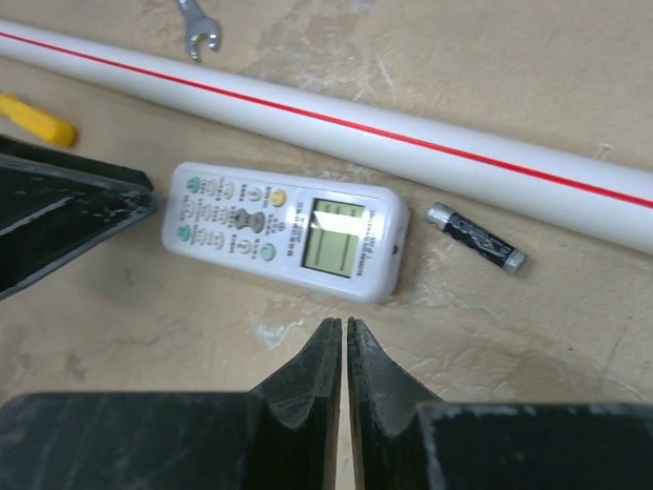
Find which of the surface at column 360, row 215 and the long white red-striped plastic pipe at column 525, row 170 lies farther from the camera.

surface at column 360, row 215

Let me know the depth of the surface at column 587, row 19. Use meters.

0.172

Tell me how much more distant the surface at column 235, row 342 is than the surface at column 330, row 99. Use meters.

0.044

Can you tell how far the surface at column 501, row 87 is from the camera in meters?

0.186

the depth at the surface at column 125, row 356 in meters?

0.284

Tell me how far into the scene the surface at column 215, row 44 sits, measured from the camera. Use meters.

0.263

